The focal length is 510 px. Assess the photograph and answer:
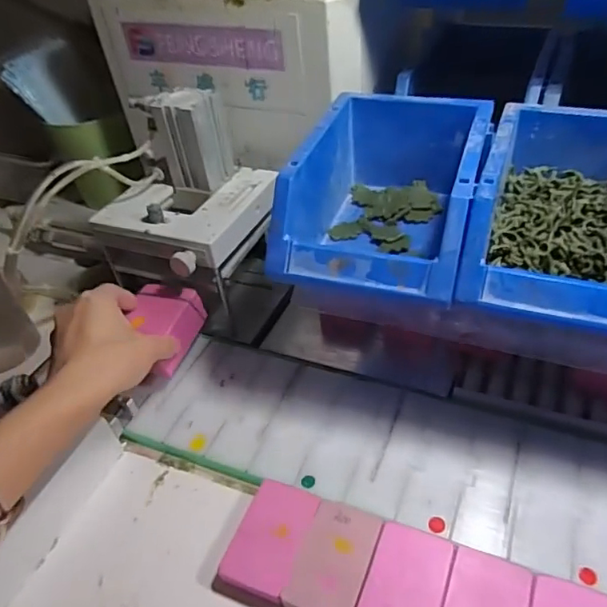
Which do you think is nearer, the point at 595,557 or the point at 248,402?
the point at 595,557

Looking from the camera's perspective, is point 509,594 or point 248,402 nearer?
point 509,594

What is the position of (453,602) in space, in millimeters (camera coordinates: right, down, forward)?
(89, 177, 285)

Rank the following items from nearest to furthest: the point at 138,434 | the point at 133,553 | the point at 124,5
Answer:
the point at 133,553 < the point at 138,434 < the point at 124,5

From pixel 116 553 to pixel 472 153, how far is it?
362 millimetres

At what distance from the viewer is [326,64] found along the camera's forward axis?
441 millimetres

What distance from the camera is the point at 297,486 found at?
0.36 m

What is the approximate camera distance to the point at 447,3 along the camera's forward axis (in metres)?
0.56

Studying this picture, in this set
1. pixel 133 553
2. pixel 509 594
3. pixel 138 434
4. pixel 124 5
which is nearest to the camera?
pixel 509 594

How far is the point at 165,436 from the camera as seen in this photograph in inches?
16.07

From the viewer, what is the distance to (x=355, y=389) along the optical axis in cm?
42.1

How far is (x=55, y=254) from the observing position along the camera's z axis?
0.66 m

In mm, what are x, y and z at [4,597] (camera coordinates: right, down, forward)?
(-194, 192, 331)

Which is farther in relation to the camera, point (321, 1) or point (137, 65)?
point (137, 65)

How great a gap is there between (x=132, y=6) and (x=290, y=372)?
1.156ft

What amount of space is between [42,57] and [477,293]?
0.58m

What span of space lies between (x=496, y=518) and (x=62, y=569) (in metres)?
0.30

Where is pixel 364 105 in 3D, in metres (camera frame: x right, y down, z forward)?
(0.050, -0.158, 0.423)

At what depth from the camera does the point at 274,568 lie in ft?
1.02

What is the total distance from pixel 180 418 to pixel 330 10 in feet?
1.13

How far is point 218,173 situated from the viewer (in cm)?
48.7

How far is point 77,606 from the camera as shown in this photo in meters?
0.33

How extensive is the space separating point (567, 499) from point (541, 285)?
15.9cm
